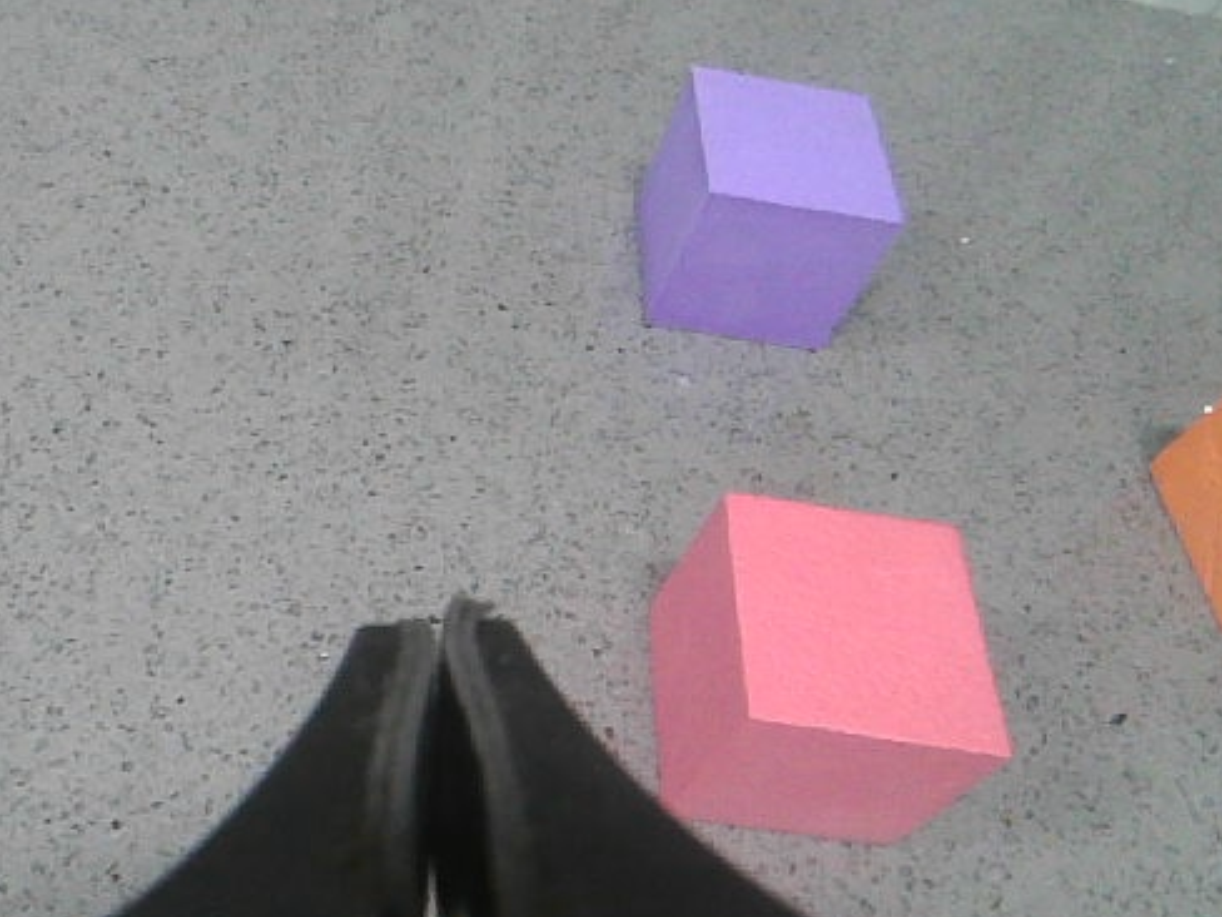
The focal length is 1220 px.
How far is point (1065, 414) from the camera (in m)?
0.418
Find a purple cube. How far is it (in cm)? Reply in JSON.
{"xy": [772, 211], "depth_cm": 36.8}
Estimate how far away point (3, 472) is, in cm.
33.3
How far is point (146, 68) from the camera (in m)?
0.444
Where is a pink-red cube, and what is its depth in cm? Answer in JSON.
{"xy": [827, 705], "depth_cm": 26.6}
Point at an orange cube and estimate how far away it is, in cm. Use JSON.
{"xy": [1195, 462], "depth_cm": 38.9}
